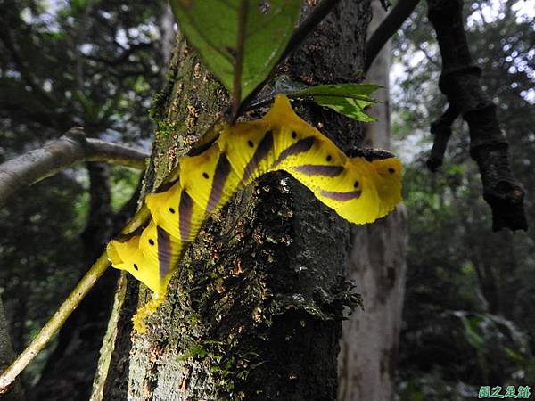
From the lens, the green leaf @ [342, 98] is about 4.4 inches away.
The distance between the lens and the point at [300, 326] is 4.6 inches.
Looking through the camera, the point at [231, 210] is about 5.0 inches away.
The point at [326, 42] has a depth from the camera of 6.0 inches.
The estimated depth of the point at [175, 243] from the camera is 4.8 inches.
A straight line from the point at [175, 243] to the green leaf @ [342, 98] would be 2.1 inches long.
